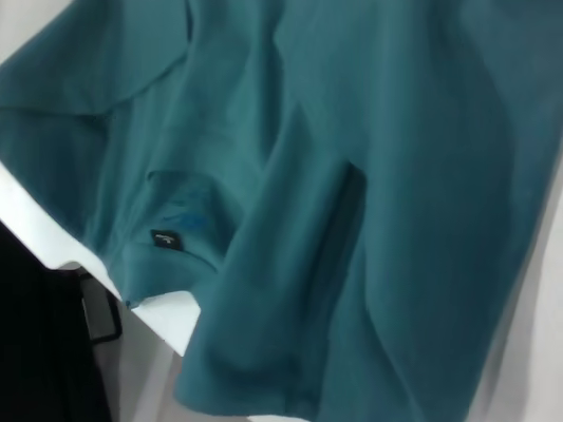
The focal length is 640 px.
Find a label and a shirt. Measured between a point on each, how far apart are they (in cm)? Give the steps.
Label: pixel (166, 238), depth ≈ 35.3 cm
Shirt: pixel (401, 198), depth ≈ 21.6 cm
Offset in the image plane ≈ 9.8 cm
Depth offset = 35.3 - 21.6 = 13.7 cm
Straight-line distance = √(offset in the image plane² + depth offset²) = √(9.8² + 13.7²) = 16.8 cm
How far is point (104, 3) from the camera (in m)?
0.47
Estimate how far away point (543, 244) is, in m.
0.21
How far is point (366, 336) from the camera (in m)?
0.24
